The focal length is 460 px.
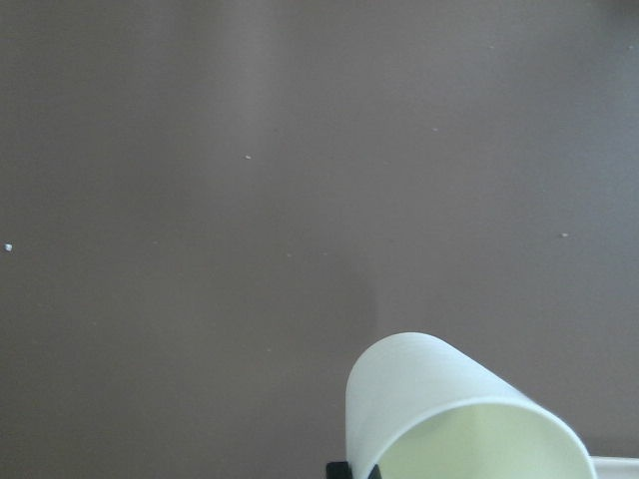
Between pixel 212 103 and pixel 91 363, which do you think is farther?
pixel 212 103

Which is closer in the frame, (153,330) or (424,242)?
(153,330)

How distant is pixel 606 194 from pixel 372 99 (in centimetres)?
16.1

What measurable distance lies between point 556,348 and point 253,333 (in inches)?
7.16

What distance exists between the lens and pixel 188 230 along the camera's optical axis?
0.263 meters

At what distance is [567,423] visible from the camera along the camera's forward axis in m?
0.274

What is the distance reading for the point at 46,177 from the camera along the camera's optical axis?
0.844 ft

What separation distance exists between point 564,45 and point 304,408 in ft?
0.928

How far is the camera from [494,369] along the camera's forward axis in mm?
274

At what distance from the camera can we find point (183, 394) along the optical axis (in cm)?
25.2

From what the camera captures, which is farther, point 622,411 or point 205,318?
point 622,411

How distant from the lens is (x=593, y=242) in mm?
291

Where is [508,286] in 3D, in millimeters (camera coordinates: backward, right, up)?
(-281, 114, -27)

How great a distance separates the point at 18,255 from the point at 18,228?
1.5 cm

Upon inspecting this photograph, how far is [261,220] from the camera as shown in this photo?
0.880 ft

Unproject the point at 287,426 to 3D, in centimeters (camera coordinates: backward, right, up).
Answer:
(-25.7, -1.8, -10.2)

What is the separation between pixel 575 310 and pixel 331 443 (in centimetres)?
16.7

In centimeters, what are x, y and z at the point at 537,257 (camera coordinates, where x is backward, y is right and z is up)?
(-28.5, 13.4, -1.0)

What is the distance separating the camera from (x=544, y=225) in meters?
0.288

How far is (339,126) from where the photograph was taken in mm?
280

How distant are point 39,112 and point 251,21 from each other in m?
0.133
